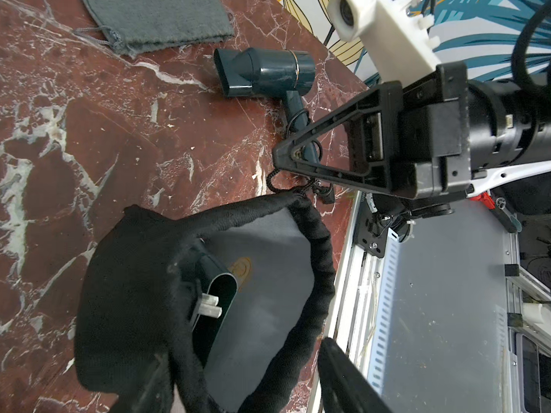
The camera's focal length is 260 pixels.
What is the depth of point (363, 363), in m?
0.408
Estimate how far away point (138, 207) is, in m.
0.305
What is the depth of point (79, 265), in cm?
27.5
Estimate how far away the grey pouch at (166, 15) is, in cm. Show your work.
Actual span ~ 19.5 cm
Endpoints: (92, 15), (226, 15)
Apparent span = 226 - 92 = 134 px
Distance = focal length * actual span / apparent span = 260 * 19.5 / 134 = 37.8 cm
